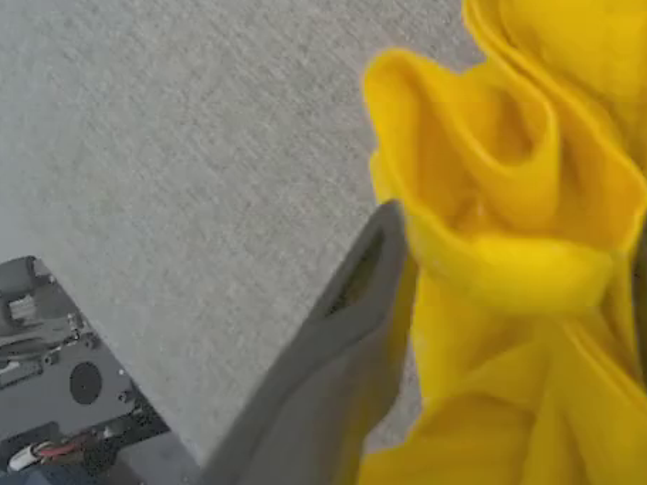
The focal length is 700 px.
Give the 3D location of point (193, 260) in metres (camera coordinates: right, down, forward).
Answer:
(-0.027, 0.004, 0.165)

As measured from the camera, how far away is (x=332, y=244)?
142 millimetres

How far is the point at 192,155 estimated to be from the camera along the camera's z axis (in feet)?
0.529

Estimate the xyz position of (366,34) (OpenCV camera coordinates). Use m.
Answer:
(0.008, -0.039, 0.132)

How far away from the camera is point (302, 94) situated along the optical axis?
5.61 inches

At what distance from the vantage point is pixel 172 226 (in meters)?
0.167

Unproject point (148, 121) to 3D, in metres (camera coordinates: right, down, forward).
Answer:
(-0.038, -0.027, 0.168)

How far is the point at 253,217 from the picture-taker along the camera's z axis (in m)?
0.153

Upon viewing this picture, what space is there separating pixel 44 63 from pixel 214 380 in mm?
89

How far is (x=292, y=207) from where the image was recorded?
147 mm

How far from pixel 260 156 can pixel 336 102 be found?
2.2 cm

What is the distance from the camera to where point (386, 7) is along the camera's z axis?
0.129m

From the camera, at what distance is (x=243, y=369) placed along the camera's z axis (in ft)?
0.525

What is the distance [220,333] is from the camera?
16.3 centimetres
